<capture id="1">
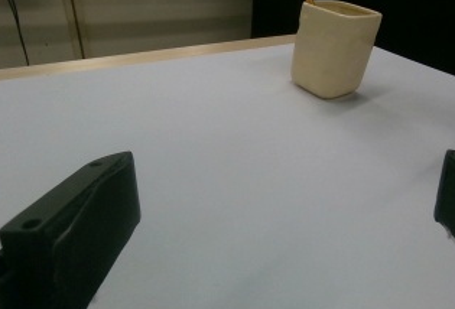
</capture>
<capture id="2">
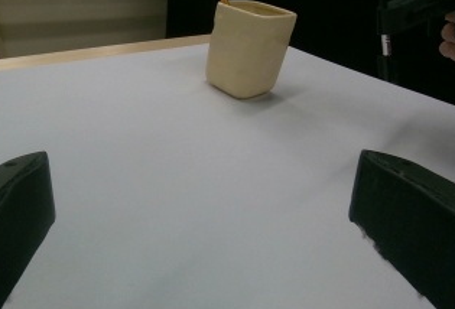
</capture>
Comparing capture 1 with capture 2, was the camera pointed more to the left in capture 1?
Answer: Yes.
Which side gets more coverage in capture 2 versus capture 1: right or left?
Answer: Right.
